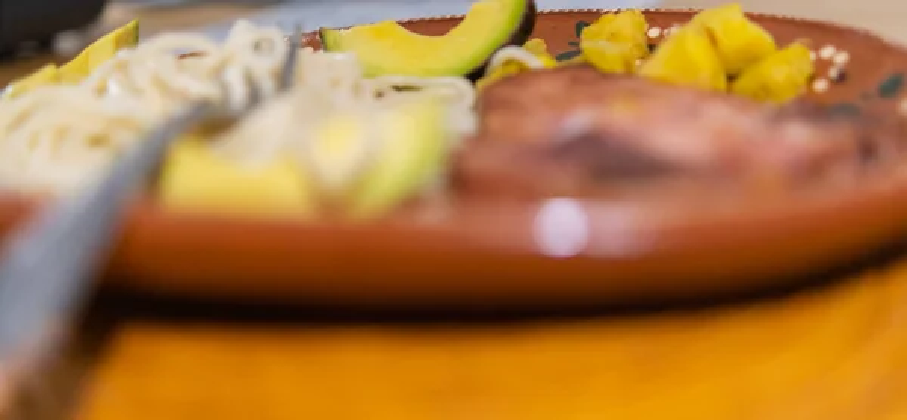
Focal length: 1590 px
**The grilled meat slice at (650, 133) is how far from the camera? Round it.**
Estimated at 46 cm.

